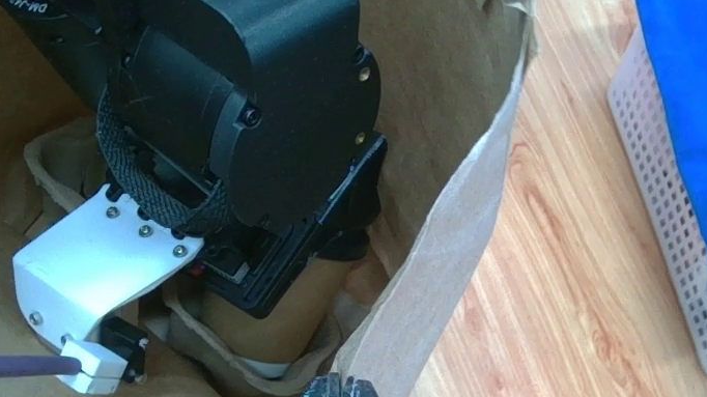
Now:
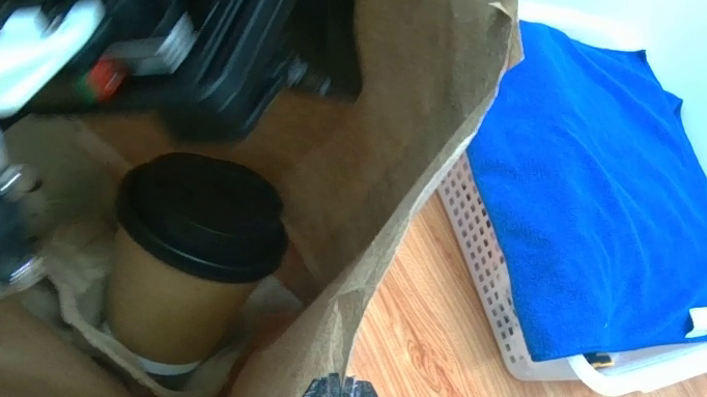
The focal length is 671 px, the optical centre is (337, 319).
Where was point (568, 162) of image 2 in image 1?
out of view
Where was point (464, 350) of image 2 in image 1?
[655, 345]
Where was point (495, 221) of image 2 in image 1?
[698, 210]
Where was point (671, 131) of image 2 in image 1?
out of view
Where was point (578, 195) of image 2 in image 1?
out of view
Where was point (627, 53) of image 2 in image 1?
out of view
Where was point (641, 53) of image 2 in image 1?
out of view
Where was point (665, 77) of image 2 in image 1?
out of view
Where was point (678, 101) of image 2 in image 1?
out of view
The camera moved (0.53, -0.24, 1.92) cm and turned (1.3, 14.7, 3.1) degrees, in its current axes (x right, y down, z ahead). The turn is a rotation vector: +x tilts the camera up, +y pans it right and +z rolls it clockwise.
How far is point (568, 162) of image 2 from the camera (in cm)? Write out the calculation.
In image 1: out of view, so can't triangulate
Estimated depth ≈ 49.2 cm
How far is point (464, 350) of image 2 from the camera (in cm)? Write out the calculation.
In image 1: (655, 345)
Lens distortion: small
With the camera's turn undone = (655, 345) rotated by (-1.3, -14.7, -3.1) degrees = (465, 346)
Parallax in y = 346 - 350 = -4 px, too small to triangulate
Estimated depth ≈ 55.9 cm
